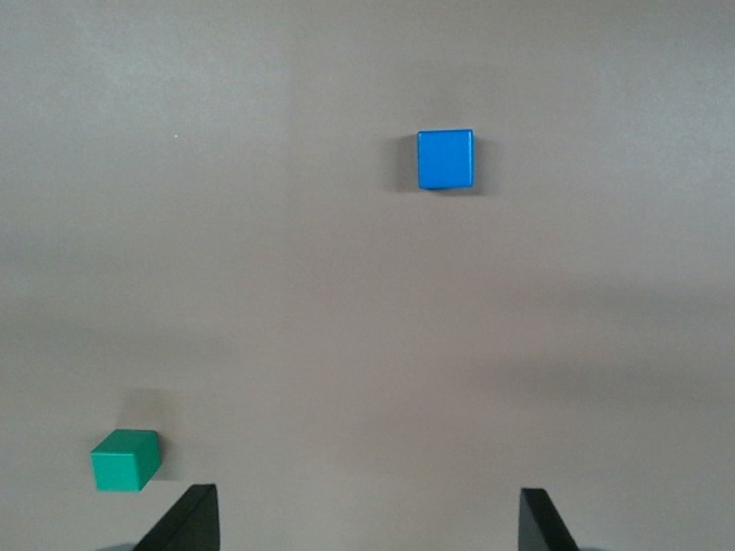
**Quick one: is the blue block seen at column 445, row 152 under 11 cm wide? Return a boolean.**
true

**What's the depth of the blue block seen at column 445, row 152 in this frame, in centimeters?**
About 45.2 cm from the camera.

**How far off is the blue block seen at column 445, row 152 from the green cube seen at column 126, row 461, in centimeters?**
I'd say 46.2 cm.

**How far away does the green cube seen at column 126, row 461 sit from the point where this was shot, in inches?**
Somewhere near 21.6 in.

